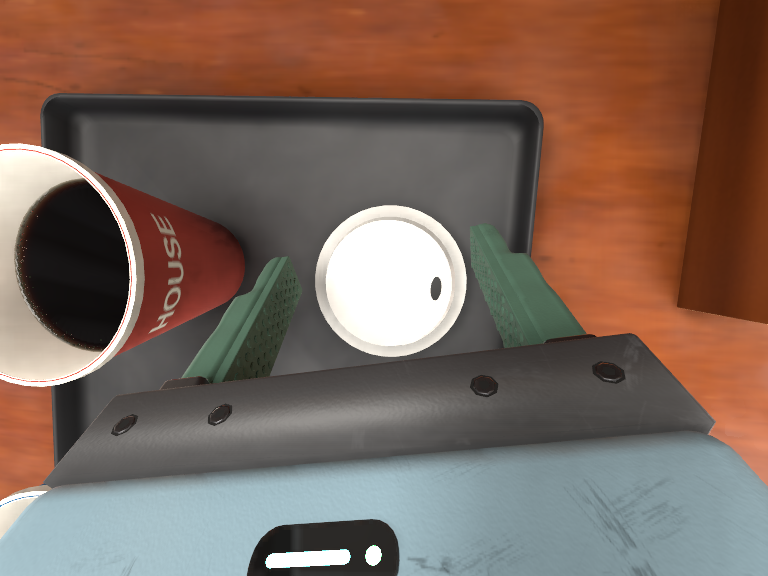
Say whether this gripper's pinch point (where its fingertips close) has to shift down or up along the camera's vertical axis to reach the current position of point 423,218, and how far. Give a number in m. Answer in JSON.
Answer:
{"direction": "up", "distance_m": 0.025}

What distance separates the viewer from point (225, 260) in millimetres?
172

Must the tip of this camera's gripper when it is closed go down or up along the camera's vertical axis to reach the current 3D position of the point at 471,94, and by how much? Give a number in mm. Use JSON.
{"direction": "up", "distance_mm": 94}

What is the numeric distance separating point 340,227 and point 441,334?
3.20 inches

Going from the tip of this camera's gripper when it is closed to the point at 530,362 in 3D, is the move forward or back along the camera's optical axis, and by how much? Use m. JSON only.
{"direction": "back", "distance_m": 0.092}

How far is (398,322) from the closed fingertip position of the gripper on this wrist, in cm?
3.8

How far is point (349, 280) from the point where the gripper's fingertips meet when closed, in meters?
0.028

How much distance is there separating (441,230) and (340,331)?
7.9 centimetres

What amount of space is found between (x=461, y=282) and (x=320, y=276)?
0.078 m

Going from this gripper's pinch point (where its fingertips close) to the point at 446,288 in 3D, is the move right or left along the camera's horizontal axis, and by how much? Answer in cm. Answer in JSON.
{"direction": "right", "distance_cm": 3.4}

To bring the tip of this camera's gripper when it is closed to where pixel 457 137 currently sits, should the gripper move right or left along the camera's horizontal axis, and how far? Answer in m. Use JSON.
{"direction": "right", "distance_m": 0.042}

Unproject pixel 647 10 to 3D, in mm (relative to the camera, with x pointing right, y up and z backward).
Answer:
(136, 143, -170)

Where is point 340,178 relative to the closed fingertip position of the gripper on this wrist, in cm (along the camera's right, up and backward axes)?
(-2.3, 5.0, -3.6)

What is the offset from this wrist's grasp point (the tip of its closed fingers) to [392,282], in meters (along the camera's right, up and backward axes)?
(0.006, -0.010, -0.019)

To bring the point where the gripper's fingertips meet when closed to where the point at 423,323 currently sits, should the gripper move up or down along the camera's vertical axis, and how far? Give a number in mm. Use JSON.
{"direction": "down", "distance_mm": 31}

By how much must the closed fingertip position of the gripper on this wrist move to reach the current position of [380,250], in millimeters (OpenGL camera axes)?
(0, 7, -18)

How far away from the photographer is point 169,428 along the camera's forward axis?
0.208 feet

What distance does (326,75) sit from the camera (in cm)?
18.7

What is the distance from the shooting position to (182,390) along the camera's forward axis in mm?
71

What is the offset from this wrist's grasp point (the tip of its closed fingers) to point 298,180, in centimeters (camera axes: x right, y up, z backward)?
(-4.8, 4.9, -3.8)
